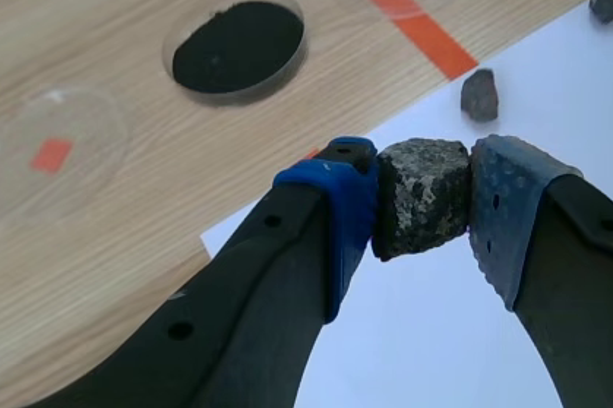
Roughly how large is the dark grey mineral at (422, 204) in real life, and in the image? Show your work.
Real span: about 2.8 cm
Opposite edges: (422, 139), (422, 250)
Span in the image = 250 - 139 = 111 px
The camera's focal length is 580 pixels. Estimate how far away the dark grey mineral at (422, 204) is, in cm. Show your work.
Depth = focal length * real span / span in the image = 580 * 2.8 / 111 = 14.6 cm
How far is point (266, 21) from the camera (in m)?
0.364
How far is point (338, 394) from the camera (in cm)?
24.6
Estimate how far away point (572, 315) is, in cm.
10.5
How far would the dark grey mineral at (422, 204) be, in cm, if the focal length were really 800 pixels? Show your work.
Depth = focal length * real span / span in the image = 800 * 2.8 / 111 = 20.2 cm
